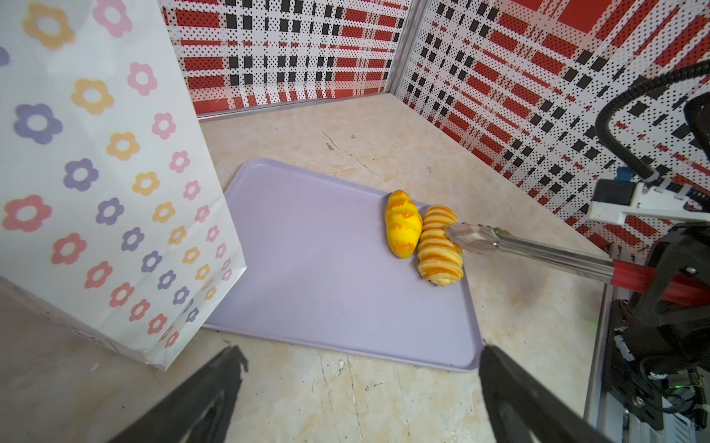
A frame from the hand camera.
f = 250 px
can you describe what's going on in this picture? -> a pale purple tray with two yellowish bread-like items sits on a table, with metal tongs reaching in from the right and a flower-patterned white bag or box on the left.
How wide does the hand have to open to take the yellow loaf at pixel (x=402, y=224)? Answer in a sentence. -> The yellow loaf at pixel (x=402, y=224) is roughly 5.9 cm across.
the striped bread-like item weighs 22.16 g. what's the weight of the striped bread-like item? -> 22.16 g
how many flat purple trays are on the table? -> just one
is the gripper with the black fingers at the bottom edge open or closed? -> it's open
